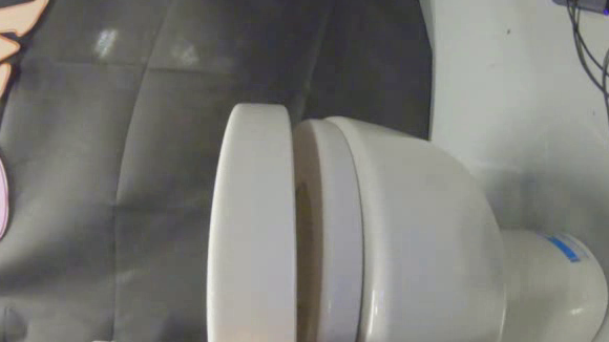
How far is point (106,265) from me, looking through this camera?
Close to 61.0cm.
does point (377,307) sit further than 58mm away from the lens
Yes.
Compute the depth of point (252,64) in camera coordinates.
Looks like 66.3cm.
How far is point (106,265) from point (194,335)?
It comes to 26.1cm.
